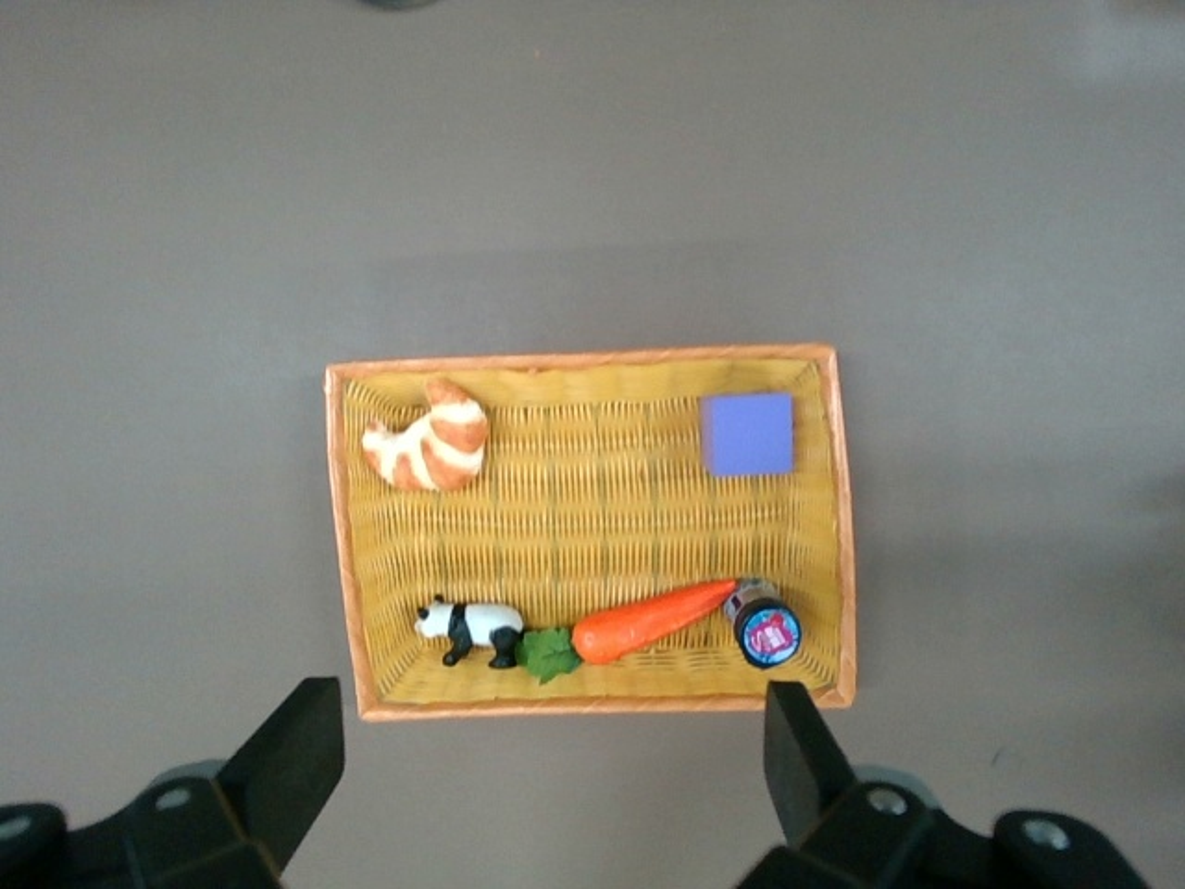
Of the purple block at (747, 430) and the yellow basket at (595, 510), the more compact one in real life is the purple block.
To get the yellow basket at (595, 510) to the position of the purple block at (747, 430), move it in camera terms 5 inches right, 3 inches up and 3 inches back.
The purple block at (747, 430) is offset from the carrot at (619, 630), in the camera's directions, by 4 inches right, 6 inches up and 2 inches back.
